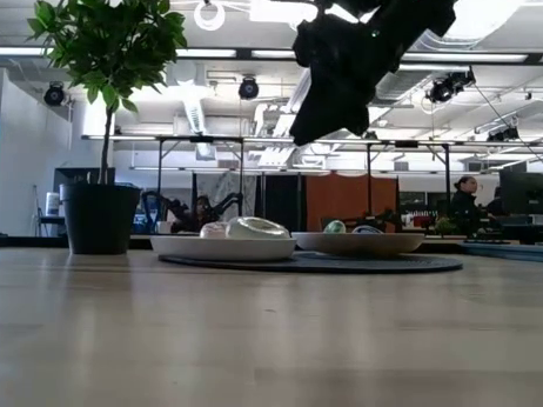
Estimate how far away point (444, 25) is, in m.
0.424
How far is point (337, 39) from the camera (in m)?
0.351
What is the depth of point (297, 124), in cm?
42.3
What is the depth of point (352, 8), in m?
0.442
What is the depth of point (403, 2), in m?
0.410
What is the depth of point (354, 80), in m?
0.398
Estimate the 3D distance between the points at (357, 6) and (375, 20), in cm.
3.6
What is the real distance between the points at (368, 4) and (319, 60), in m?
0.078
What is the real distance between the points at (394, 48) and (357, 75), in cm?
5.4
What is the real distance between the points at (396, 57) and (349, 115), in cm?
7.7
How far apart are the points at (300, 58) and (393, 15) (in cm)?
11.1
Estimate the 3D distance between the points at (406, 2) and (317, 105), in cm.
14.3
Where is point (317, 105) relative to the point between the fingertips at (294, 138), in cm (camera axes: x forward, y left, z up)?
-2.6, -2.1, 3.2
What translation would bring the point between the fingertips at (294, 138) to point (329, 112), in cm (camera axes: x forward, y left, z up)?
-3.1, -3.2, 2.3
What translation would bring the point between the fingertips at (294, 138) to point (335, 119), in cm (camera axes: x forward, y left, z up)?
0.7, -4.9, 2.3
